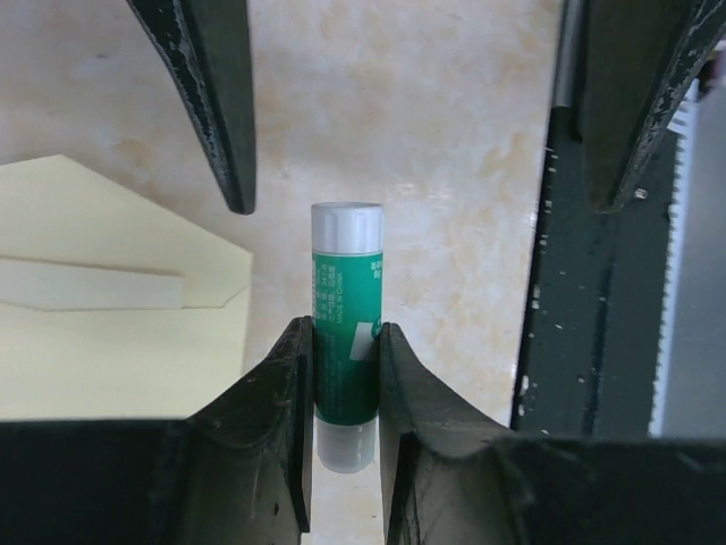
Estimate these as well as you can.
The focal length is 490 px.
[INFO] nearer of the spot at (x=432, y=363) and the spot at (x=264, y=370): the spot at (x=264, y=370)
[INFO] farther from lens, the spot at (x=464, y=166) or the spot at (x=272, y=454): the spot at (x=464, y=166)
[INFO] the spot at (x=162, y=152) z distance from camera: 28.8 cm
